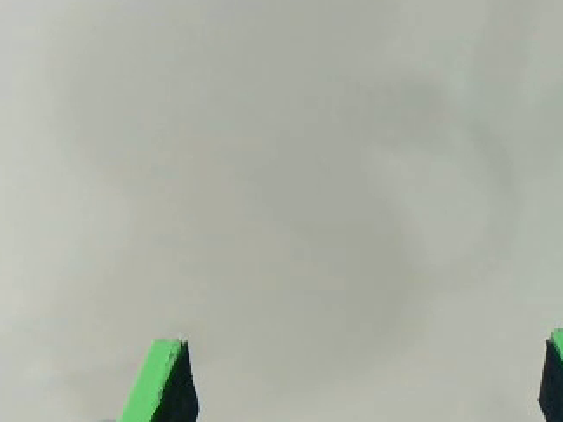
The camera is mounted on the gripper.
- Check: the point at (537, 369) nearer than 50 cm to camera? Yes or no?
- Yes.
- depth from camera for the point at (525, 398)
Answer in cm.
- 29.8 cm.
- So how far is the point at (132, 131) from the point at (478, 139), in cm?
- 17.2 cm.
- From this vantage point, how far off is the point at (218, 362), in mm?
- 327 mm.
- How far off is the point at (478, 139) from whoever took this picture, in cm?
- 28.5 cm.
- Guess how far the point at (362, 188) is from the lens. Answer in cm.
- 29.9 cm.
